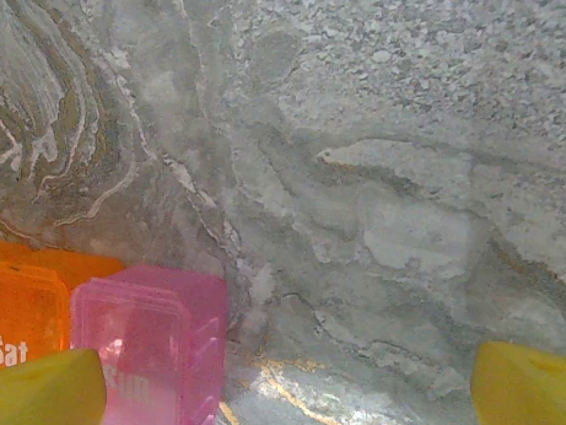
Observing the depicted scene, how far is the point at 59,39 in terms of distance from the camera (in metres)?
0.121

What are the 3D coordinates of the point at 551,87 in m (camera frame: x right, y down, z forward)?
(0.051, -0.024, 0.089)

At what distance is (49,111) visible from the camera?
0.125 metres

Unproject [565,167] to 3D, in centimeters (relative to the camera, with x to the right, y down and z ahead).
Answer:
(5.4, -0.9, 9.0)

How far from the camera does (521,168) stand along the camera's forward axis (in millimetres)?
93

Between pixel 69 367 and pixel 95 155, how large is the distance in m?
0.058

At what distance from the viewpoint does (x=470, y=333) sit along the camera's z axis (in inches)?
3.93

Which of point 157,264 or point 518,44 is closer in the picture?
point 518,44

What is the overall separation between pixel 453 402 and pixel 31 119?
0.125 meters

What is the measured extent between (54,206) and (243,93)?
6.2 cm

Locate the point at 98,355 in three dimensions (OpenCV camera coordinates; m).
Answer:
(-0.036, 0.028, 0.094)

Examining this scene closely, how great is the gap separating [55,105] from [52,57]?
12mm

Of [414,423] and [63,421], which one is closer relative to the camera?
[63,421]

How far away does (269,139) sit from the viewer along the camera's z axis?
10.8 centimetres

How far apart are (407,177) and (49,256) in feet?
0.286

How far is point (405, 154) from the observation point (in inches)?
3.90

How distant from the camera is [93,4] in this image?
0.117 m

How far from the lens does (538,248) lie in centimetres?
9.4

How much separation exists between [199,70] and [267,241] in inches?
1.68

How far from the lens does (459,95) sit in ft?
0.310
